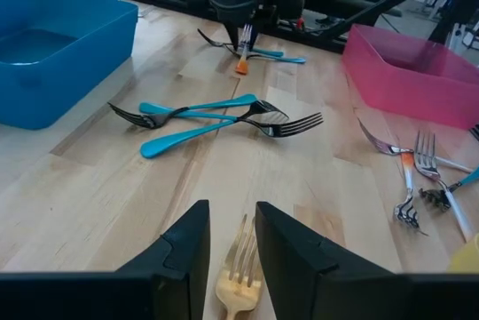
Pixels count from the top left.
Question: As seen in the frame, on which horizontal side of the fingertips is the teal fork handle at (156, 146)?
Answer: left

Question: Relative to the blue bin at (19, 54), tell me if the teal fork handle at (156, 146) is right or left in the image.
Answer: right

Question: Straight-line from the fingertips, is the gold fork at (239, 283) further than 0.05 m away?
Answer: yes

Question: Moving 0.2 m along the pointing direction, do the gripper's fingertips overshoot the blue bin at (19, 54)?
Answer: no

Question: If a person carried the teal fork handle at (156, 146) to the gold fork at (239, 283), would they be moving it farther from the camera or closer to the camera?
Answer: closer

